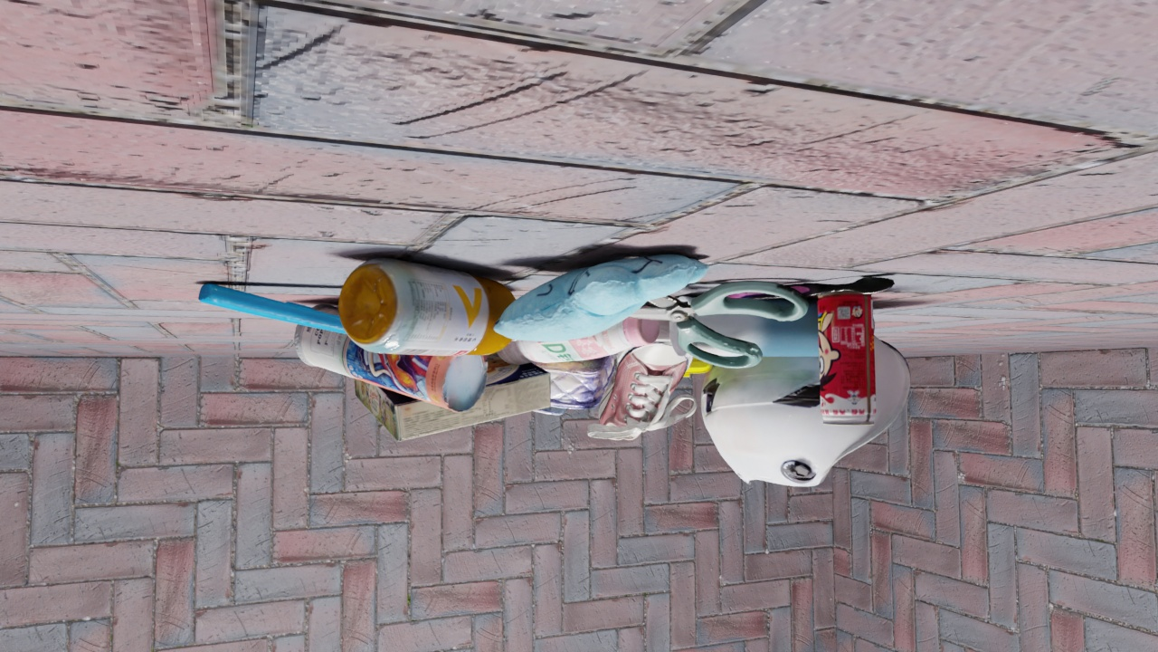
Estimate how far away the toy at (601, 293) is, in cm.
62.0
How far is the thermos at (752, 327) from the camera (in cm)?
88.5
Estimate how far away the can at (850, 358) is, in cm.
83.4
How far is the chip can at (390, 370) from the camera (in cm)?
86.8
